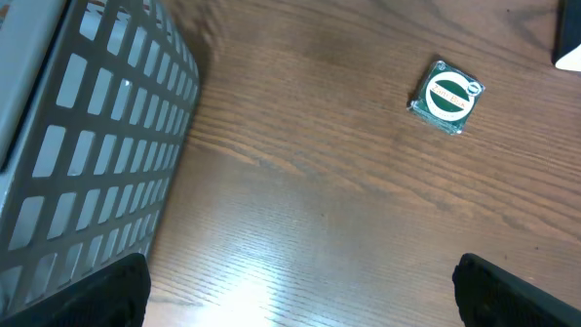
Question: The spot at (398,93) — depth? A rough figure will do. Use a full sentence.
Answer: The distance between the lens and the spot at (398,93) is 38 cm.

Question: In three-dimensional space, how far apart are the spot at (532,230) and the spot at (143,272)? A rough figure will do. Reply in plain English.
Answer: Straight-line distance, the spot at (532,230) to the spot at (143,272): 43 cm.

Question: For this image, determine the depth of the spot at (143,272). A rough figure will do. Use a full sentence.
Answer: The spot at (143,272) appears at a camera distance of 10 cm.

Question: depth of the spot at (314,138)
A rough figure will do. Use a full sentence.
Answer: In this image, the depth of the spot at (314,138) is roughly 38 cm.

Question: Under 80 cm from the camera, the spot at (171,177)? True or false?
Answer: true

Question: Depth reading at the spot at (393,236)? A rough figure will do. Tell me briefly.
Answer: The depth at the spot at (393,236) is 37 cm.

